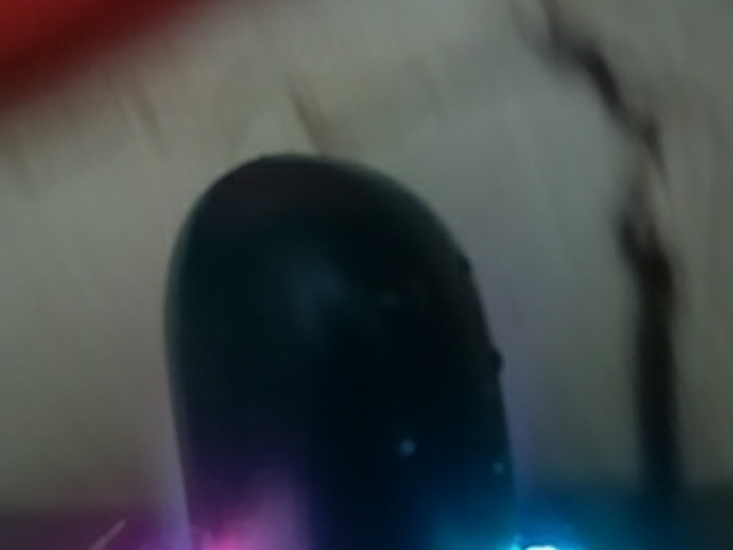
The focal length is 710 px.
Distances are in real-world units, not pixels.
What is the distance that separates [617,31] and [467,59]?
1.4 cm

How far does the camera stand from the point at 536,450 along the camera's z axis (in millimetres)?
63

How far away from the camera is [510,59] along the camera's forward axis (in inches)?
2.51

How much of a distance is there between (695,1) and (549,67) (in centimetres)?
1.6

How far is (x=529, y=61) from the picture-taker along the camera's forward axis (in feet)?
0.210

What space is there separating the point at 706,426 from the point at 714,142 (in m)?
0.026

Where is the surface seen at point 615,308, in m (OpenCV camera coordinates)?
(0.022, 0.003, 0.064)

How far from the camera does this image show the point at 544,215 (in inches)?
2.51

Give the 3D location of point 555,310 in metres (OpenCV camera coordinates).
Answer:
(0.017, 0.003, 0.064)

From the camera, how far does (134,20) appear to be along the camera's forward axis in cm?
5.9

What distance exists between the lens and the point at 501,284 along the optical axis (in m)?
0.063

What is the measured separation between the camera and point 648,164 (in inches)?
2.57

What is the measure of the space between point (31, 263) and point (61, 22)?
0.020m

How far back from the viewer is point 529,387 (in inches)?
2.49

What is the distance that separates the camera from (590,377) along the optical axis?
64 mm

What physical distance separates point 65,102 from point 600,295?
0.160 feet

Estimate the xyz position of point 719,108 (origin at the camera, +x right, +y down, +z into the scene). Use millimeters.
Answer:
(32, -15, 66)
